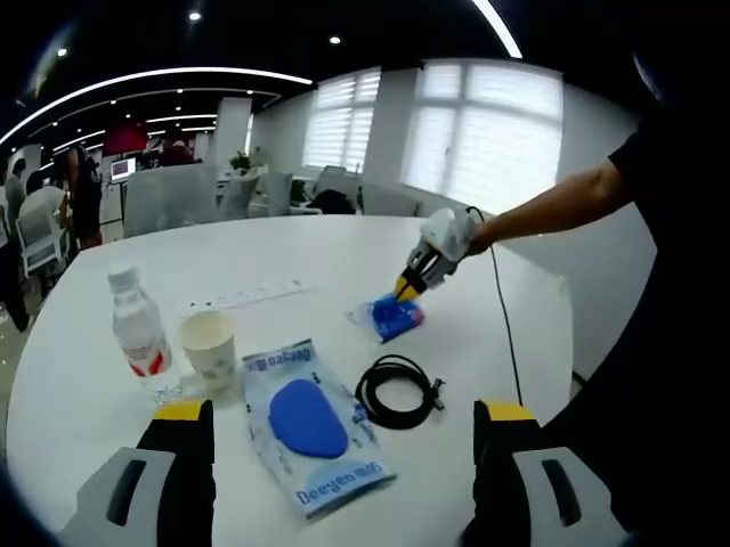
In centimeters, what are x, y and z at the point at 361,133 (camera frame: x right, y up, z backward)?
(9.5, 229.2, -308.0)

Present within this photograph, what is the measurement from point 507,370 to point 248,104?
6.433 m

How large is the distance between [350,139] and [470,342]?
3728 mm

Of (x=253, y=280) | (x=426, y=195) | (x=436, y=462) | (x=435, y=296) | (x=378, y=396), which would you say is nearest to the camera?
(x=436, y=462)

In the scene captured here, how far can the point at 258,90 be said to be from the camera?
3756 millimetres

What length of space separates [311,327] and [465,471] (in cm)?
32.9

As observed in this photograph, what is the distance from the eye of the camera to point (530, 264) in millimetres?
1106

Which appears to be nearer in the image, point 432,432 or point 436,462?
point 436,462

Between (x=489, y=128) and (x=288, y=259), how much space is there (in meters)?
2.441

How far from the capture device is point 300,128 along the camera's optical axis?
415.3cm

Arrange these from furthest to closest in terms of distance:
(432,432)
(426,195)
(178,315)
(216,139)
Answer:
(216,139) → (426,195) → (178,315) → (432,432)

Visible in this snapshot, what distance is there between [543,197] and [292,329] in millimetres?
480

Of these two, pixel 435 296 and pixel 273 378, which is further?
pixel 435 296

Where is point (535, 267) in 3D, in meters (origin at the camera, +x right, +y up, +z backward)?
(1.015, 0.118, -1.080)

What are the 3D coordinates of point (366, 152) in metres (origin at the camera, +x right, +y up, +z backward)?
(0.172, 1.937, -3.066)

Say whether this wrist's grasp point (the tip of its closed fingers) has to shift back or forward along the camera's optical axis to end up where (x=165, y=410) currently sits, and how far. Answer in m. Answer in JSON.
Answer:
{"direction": "back", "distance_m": 0.055}

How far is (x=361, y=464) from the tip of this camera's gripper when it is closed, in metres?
0.152

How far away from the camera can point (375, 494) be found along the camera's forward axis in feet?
0.601

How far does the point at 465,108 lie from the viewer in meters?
1.863

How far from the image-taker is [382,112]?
2686 mm

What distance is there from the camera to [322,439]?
8.78 inches

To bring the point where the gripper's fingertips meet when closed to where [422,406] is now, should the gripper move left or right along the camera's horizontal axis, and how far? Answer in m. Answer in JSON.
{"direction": "right", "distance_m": 0.092}

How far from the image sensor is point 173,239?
65.3cm

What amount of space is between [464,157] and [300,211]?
1.767m

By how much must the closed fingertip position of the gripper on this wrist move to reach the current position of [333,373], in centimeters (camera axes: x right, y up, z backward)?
(-2.7, -6.9, -20.1)

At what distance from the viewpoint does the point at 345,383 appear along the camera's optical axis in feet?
1.038
